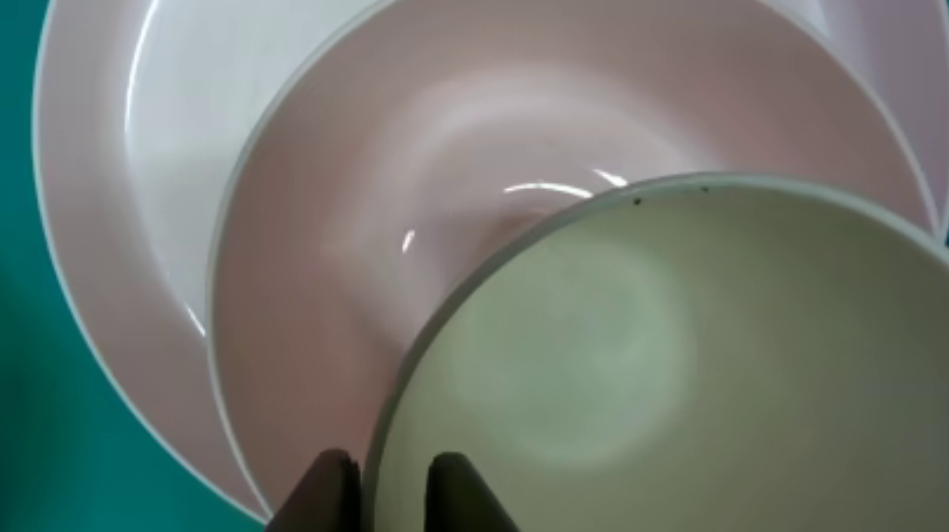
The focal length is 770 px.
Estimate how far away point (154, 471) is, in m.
0.180
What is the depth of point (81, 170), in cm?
16.3
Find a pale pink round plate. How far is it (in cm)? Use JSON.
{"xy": [571, 74], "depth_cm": 16.0}
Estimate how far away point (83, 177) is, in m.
0.163
